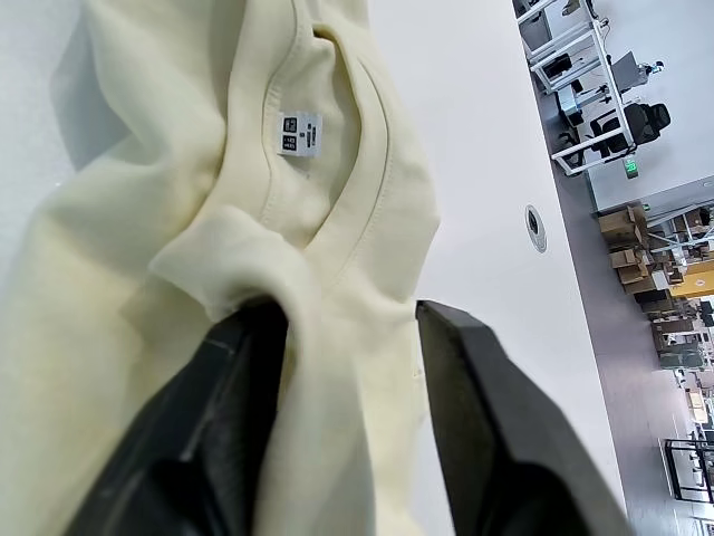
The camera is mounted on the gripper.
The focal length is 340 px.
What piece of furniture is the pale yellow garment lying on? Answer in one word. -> Table
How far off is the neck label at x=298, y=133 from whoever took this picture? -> Roughly 12.8 centimeters from the viewpoint.
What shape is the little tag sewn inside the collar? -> It is a small rectangle.
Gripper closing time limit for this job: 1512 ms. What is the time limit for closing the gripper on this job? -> 1512 ms
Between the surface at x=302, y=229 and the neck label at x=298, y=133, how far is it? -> approx 3.6 centimeters
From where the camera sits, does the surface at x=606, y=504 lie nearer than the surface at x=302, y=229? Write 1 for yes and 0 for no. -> 1
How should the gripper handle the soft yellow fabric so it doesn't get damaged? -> Pinch a fold of it gently and lift slowly so the fabric doesn't stretch or snag.
